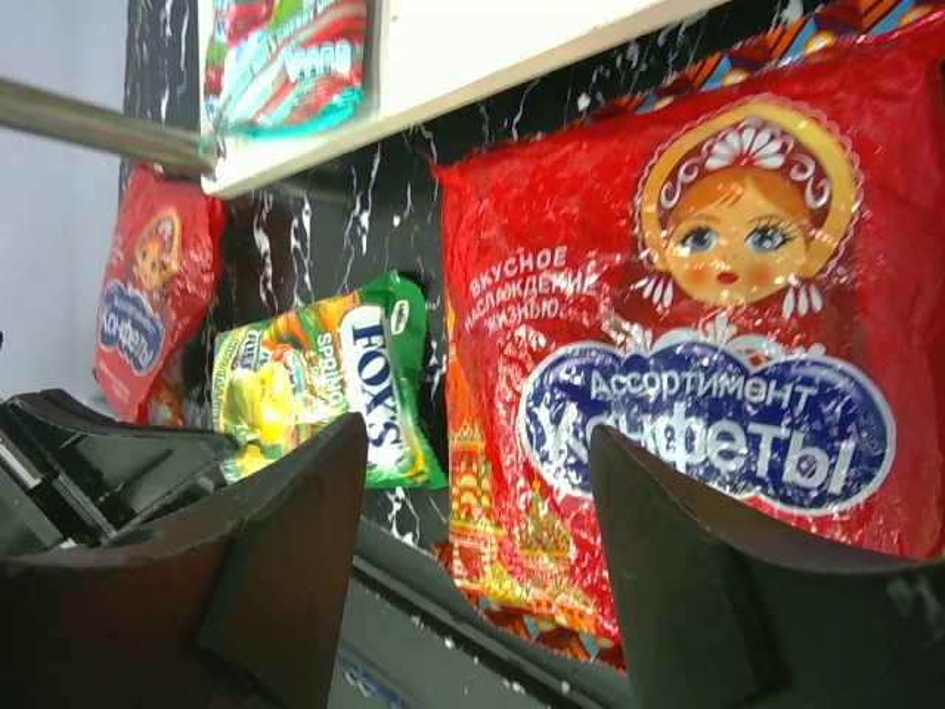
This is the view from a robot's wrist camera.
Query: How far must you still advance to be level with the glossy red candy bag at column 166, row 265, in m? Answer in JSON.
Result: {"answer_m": 0.266}
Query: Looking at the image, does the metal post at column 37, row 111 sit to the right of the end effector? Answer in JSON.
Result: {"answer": false}
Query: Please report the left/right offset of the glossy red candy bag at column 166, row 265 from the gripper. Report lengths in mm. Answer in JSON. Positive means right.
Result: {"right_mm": -241}
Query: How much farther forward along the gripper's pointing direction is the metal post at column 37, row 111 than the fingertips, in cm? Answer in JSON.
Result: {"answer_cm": 20.5}
